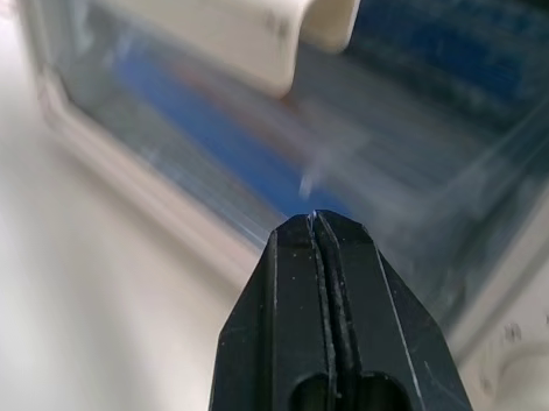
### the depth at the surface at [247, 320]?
0.068 metres from the camera.

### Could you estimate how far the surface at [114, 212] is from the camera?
I'd say 0.253 metres.

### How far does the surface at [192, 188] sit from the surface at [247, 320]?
My estimate is 0.155 metres.

